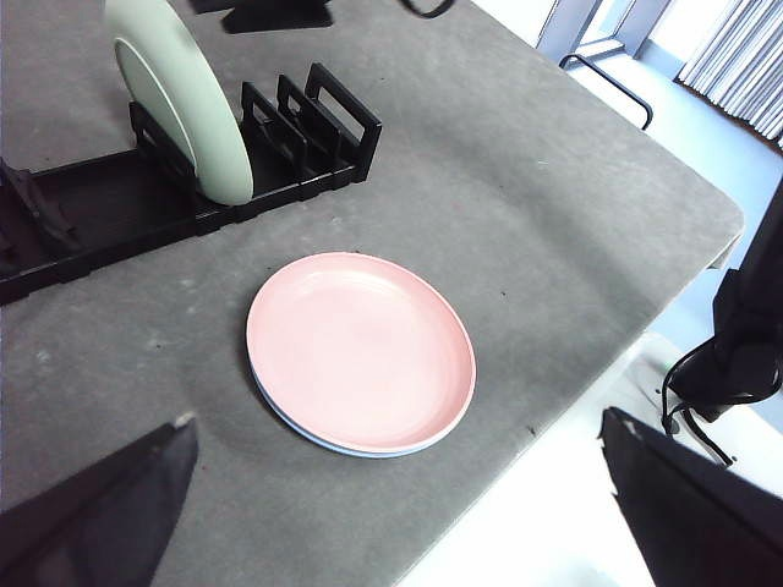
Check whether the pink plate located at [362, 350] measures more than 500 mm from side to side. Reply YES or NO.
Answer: NO
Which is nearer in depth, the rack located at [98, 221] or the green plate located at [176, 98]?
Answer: the green plate
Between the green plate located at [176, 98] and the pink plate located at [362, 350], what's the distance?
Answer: ~250 mm
